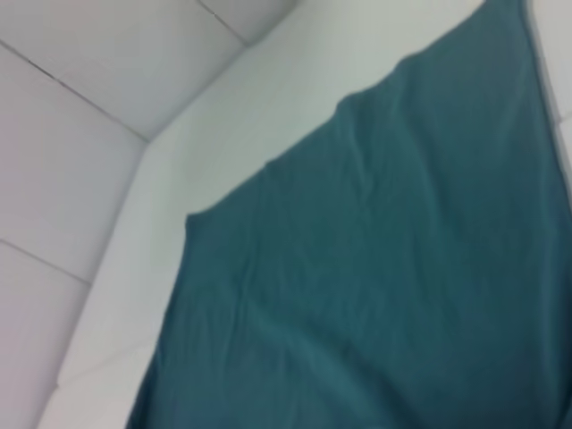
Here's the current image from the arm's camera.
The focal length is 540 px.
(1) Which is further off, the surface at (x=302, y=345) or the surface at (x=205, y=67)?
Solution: the surface at (x=205, y=67)
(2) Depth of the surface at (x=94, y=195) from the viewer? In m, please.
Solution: 1.153 meters
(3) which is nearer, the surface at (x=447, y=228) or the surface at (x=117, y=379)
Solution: the surface at (x=447, y=228)
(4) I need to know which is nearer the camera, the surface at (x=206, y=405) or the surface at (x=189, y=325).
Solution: the surface at (x=206, y=405)
